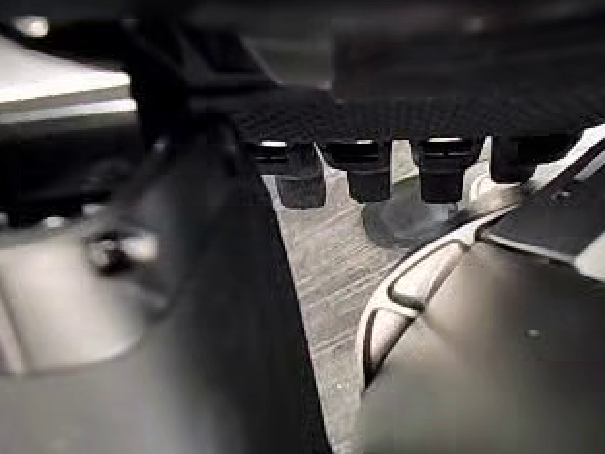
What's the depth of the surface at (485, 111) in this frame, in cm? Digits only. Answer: 8.0
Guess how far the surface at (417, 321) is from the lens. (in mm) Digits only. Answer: 126
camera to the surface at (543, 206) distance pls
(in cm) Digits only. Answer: 13.2
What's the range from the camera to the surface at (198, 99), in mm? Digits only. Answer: 74
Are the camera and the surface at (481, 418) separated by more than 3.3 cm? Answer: Yes
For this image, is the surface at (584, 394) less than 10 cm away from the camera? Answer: Yes
